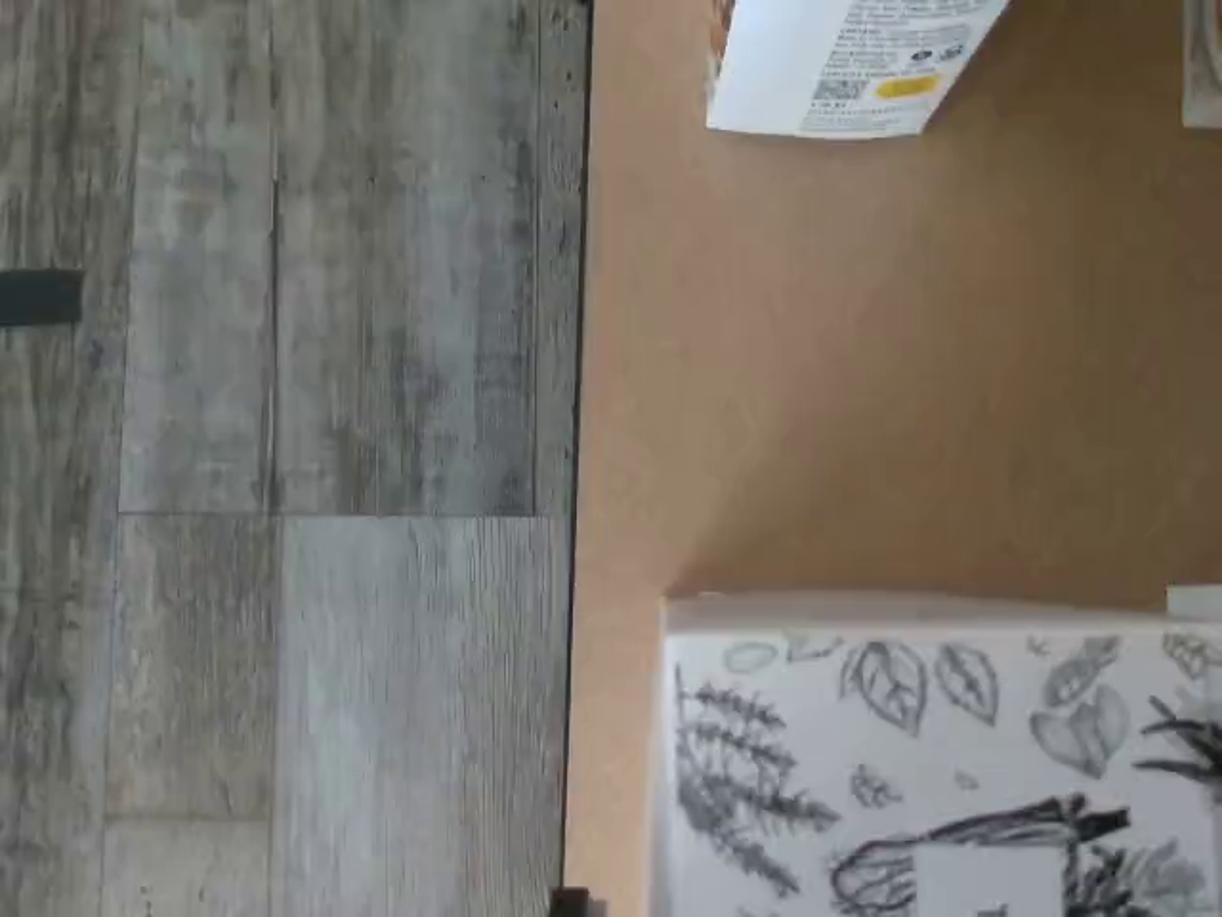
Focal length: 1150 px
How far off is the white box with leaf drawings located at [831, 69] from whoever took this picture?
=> 0.265m
